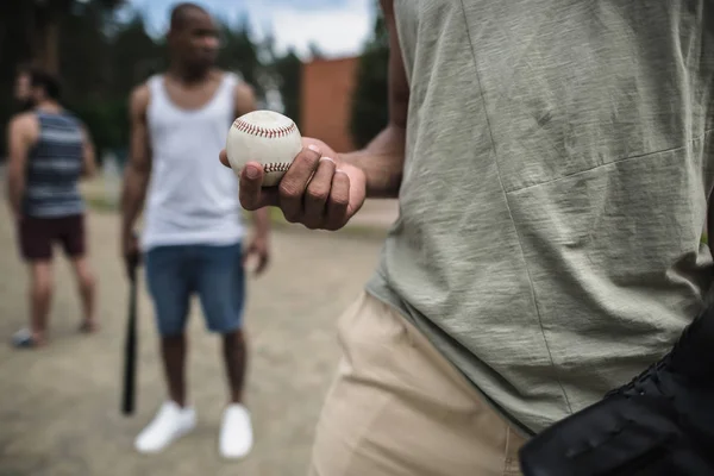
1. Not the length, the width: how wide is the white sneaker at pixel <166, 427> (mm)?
132
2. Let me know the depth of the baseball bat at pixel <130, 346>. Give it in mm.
4281
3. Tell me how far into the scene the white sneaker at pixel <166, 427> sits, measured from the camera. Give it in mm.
3969
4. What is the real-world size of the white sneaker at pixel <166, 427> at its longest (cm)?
29.2
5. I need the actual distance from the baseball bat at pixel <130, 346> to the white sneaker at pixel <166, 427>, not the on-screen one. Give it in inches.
19.2
